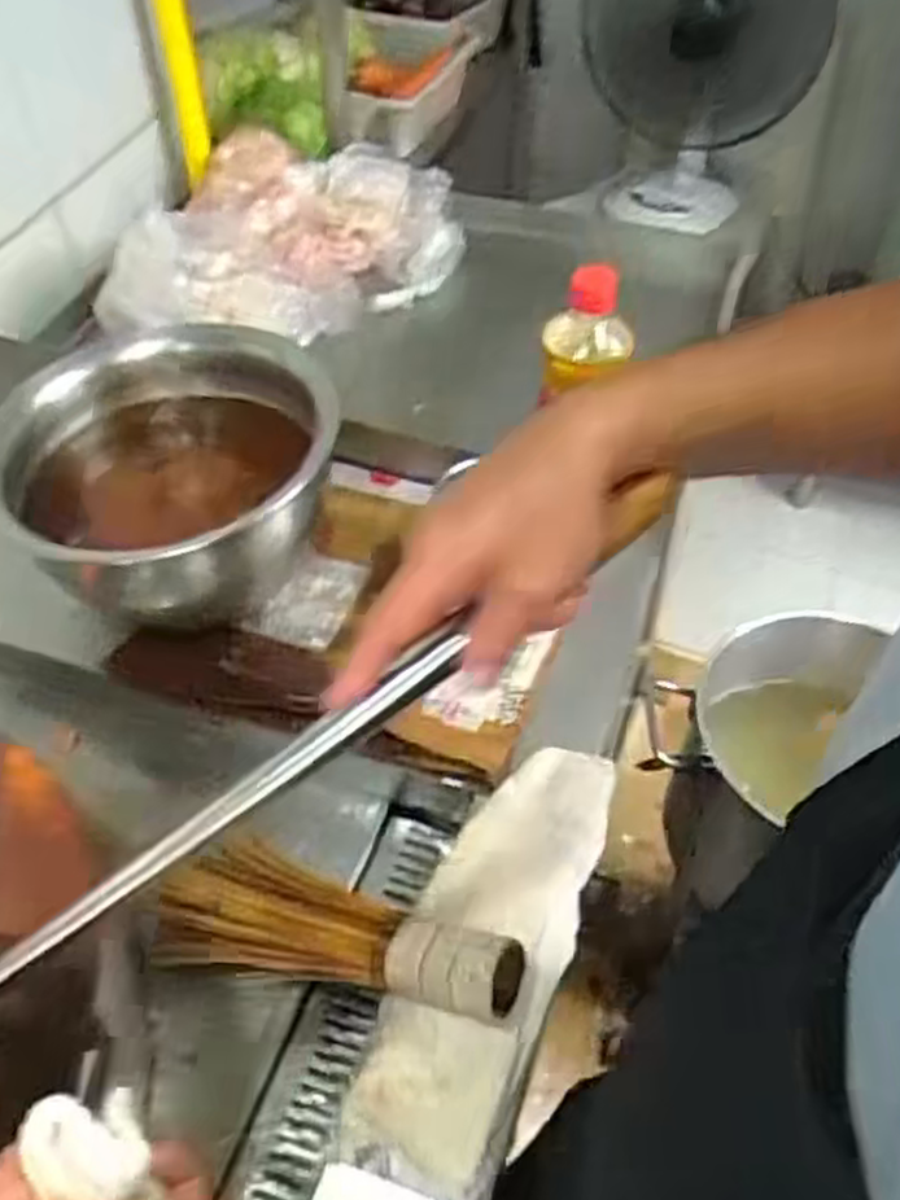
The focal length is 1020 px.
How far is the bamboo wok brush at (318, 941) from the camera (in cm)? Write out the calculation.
Edge pixels: (158, 894), (527, 962)
Actual span across the line of sight ~ 25.4 cm
Apparent span = sqrt((527 - 158)**2 + (962 - 894)**2) = 375 px
Distance = focal length * actual span / apparent span = 1020 * 25.4 / 375 = 69.1 cm
